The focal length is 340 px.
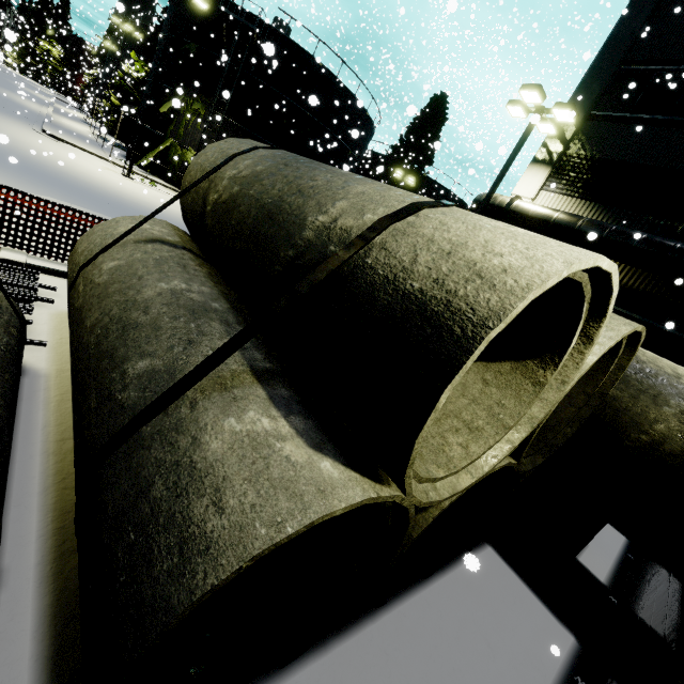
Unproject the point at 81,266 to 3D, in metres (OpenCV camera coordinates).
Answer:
(-3.21, -0.93, 4.22)

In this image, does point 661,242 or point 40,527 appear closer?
point 40,527

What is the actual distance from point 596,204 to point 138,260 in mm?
14536

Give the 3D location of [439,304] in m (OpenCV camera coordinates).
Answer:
(0.53, -0.21, 1.86)

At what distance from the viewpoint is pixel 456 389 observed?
356 cm

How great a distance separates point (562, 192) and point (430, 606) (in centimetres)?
1454

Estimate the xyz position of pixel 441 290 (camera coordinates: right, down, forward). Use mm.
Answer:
(557, -289, 1907)

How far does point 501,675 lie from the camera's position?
3512mm

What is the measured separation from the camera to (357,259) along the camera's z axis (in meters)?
2.35

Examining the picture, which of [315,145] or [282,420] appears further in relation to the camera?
[315,145]

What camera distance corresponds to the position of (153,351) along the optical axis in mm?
2652

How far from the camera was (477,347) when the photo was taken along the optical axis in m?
1.66

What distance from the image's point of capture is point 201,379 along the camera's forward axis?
219 centimetres

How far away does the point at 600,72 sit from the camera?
492 inches

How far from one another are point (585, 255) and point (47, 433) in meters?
4.83

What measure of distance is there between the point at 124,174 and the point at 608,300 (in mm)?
24358

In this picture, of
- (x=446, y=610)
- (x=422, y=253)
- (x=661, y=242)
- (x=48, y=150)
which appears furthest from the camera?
(x=48, y=150)

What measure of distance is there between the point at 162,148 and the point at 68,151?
6488 mm

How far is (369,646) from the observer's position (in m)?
3.14

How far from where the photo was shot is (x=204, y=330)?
9.41ft

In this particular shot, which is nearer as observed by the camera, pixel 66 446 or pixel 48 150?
pixel 66 446

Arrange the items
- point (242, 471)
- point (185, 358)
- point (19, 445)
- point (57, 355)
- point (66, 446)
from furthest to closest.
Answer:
1. point (57, 355)
2. point (66, 446)
3. point (19, 445)
4. point (185, 358)
5. point (242, 471)

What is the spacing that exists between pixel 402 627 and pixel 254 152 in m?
5.73
